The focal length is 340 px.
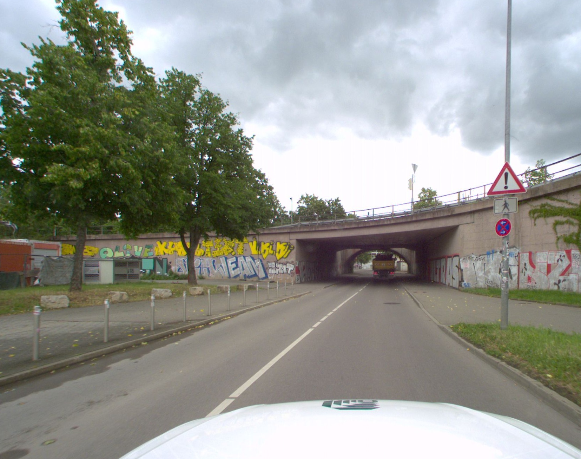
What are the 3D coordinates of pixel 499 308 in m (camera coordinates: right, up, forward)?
(7.57, -2.78, 11.09)

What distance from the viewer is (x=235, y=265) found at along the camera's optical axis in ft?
124

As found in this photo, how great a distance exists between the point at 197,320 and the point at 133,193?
618 cm

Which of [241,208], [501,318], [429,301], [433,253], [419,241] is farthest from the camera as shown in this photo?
[419,241]

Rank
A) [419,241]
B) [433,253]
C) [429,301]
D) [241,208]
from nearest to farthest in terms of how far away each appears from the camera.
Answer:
1. [429,301]
2. [241,208]
3. [433,253]
4. [419,241]

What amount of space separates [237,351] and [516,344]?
5256mm

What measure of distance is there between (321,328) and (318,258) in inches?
1436

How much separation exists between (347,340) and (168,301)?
11.5m

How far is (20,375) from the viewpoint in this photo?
5.59 meters

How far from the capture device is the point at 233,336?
27.6 feet

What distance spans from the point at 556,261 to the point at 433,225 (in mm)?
9414

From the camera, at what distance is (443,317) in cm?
1004

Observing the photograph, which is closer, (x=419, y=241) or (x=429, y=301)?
(x=429, y=301)

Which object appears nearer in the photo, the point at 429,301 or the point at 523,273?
the point at 429,301

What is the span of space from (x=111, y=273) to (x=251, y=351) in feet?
65.2

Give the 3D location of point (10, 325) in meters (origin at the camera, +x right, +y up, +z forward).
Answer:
(-7.70, -2.73, 10.72)

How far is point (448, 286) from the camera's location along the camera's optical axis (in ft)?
82.9

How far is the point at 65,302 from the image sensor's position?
14.0m

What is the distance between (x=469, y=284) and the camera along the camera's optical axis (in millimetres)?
20635

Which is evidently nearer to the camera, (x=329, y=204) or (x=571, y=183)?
(x=571, y=183)

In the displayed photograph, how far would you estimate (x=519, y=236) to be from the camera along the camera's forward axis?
17.4 metres

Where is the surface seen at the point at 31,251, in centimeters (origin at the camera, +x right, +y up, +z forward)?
(-1422, -139, 2175)

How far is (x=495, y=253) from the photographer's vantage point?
1904 centimetres
